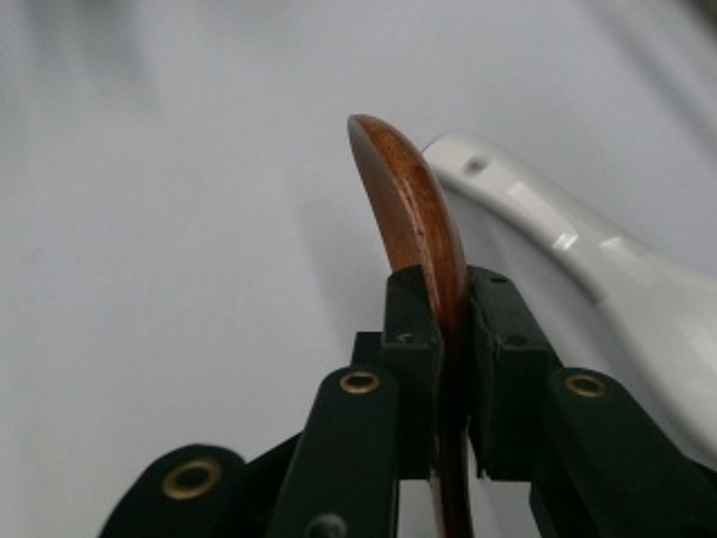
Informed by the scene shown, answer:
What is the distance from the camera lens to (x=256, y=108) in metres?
0.17

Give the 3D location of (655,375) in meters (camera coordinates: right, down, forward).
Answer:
(0.074, 0.027, 0.116)

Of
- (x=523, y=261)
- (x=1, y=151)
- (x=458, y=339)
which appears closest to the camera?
(x=458, y=339)

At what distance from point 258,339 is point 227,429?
0.97 inches

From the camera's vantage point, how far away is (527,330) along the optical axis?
7.4cm

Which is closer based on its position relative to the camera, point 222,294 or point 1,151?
point 222,294

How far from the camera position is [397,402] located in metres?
0.06

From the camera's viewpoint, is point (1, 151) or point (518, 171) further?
point (1, 151)

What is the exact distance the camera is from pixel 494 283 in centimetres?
9.2

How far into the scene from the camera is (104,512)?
0.13 m

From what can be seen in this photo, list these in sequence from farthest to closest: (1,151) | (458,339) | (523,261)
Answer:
(1,151) > (523,261) > (458,339)

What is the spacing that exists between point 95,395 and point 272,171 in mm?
83

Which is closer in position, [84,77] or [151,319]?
[151,319]

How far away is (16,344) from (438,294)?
13.2 cm

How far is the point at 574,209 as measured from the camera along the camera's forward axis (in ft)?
0.43

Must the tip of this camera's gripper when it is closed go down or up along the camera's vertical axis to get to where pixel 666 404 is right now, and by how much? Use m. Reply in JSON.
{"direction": "down", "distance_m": 0.027}

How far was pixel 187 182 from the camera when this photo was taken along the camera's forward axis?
0.538 feet

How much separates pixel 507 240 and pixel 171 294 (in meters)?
0.10

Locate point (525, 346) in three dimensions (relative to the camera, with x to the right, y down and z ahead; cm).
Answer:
(2.4, 1.1, 6.9)

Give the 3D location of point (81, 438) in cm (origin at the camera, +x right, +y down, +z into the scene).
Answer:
(-7.4, 4.5, 13.6)

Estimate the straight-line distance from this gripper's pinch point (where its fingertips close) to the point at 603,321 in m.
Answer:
0.05

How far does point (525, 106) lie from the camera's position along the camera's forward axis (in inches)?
6.10

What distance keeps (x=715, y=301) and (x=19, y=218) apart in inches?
8.38

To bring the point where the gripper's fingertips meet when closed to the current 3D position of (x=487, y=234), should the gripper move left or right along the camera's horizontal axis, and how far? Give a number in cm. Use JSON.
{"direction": "right", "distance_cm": 2.0}

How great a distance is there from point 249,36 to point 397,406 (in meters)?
0.17

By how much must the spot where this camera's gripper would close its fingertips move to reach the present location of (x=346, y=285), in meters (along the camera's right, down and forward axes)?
(-0.021, -0.002, 0.030)

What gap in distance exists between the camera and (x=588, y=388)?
66 mm
